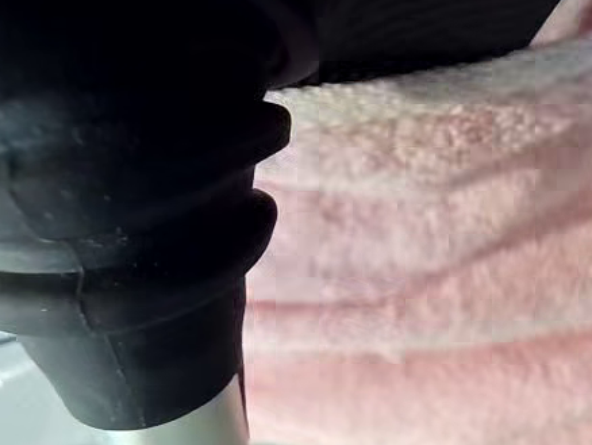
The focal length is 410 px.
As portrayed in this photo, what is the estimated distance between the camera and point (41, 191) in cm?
4.8

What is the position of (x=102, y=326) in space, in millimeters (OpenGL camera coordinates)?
(-25, -14, -53)

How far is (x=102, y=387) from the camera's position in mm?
60

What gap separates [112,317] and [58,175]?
0.02 m

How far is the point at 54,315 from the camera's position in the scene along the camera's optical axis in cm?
5.4

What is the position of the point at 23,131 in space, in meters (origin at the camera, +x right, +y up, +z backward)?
(-0.030, 0.010, -0.047)

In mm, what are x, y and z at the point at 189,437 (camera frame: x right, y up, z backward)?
(-19, -38, -69)

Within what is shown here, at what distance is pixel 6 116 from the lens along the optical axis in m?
0.05

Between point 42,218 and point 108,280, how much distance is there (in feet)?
0.03

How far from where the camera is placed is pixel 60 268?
0.05 m

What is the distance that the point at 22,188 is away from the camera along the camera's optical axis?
0.157ft

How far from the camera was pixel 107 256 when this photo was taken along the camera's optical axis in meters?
0.05

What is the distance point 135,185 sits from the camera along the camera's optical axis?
0.166 ft

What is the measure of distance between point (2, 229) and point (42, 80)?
0.76 inches

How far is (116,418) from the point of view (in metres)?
0.06
